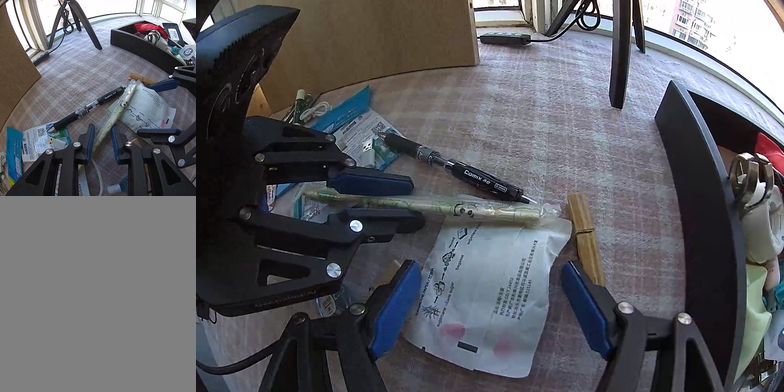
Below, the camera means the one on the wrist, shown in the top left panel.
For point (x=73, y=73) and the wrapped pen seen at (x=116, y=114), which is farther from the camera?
point (x=73, y=73)
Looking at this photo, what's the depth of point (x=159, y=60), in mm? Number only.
165
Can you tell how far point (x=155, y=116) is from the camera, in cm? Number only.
11.2
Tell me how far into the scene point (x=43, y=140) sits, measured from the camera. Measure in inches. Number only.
4.4
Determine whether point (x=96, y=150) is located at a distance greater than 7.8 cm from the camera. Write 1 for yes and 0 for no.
1
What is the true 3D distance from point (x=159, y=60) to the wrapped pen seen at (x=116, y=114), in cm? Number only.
16.6
